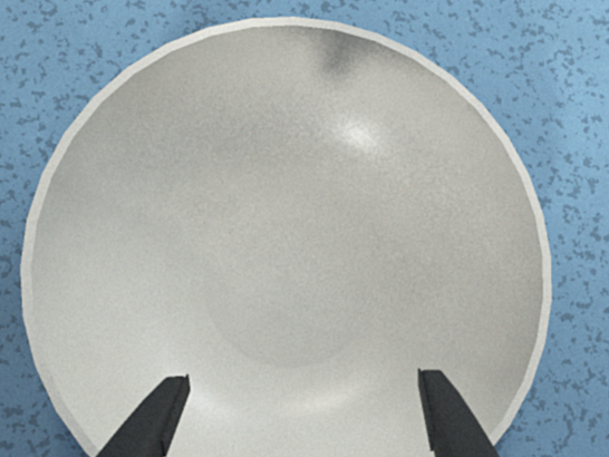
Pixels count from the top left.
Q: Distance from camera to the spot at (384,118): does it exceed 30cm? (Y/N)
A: N
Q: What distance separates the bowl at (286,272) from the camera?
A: I'd say 25.6cm.
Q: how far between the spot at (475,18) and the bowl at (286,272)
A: About 14.5cm.
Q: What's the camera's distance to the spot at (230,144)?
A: Looks like 25.6cm.
